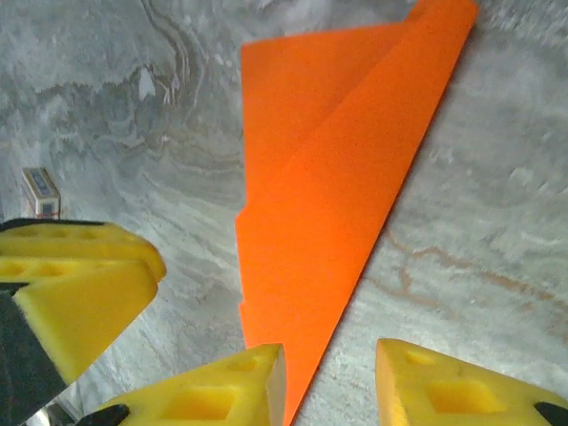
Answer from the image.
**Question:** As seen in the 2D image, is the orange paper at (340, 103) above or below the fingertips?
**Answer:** above

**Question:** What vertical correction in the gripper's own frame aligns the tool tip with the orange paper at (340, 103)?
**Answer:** up: 4.6 cm

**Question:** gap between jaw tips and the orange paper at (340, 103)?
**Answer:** 7.8 cm

